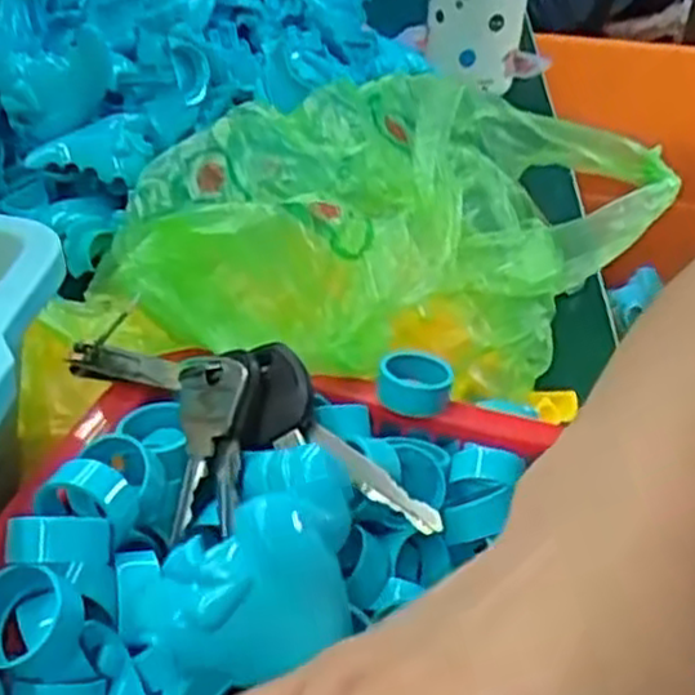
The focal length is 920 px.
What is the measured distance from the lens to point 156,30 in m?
0.487

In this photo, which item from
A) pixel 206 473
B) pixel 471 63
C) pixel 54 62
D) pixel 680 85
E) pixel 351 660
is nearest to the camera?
pixel 351 660

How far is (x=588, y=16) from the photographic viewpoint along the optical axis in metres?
1.432

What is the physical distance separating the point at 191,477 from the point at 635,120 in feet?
2.839

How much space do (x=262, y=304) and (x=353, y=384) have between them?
0.041 m

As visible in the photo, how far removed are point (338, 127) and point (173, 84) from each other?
96mm

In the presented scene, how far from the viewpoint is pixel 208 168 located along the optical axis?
398mm

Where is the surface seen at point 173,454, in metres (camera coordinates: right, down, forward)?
(-0.051, 0.031, 0.266)

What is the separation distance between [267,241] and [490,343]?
4.21 inches

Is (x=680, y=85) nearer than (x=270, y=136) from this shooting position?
No

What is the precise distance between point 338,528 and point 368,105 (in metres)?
0.249

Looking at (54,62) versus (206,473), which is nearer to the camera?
(206,473)

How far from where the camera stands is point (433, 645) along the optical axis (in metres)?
0.186

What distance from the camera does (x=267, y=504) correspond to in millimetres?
220

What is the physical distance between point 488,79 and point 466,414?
0.471 metres

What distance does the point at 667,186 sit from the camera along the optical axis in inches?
18.25

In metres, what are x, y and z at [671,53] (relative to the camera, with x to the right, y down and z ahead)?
(0.335, -0.303, 0.965)

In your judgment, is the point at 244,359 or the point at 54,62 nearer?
the point at 244,359

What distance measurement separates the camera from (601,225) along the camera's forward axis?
44.3 centimetres

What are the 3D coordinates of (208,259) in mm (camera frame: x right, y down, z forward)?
(-46, -29, 308)

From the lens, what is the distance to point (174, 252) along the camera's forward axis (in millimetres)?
304

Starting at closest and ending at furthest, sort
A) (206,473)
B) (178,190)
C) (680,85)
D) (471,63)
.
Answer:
(206,473) → (178,190) → (471,63) → (680,85)

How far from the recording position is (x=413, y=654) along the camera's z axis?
0.185 metres
